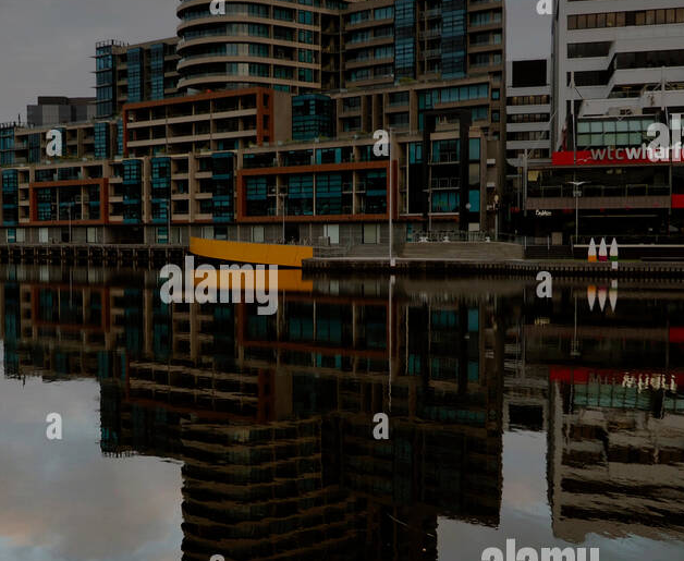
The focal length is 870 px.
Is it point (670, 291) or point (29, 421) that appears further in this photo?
point (670, 291)

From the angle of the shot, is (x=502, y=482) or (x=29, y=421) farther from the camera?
(x=29, y=421)

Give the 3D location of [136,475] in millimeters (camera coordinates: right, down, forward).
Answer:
(-4420, 4217, 18147)

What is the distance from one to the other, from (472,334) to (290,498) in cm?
2861

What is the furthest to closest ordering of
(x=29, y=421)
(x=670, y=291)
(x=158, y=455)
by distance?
(x=670, y=291), (x=29, y=421), (x=158, y=455)

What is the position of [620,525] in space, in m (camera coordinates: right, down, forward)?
(4.78, 4.30, 15.72)

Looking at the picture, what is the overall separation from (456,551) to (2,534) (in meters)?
7.64

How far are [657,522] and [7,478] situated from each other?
12774 mm

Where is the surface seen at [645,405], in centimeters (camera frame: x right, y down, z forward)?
(880, 376, 2693)

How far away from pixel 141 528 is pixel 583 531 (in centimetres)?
762

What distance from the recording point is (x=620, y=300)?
66791mm

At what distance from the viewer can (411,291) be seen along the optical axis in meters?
74.0

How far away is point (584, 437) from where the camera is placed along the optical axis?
74.6ft

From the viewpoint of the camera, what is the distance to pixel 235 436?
2155 centimetres

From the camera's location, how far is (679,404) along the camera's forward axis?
27.2m

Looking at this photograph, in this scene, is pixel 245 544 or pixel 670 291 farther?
pixel 670 291

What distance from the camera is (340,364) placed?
33.7m

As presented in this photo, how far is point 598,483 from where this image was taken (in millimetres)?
18549

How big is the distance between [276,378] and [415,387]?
4745 millimetres

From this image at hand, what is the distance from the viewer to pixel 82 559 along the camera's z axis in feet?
42.9

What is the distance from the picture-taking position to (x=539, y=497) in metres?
17.5

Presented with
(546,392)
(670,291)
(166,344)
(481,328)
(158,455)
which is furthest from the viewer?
(670,291)

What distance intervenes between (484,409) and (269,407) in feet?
20.6
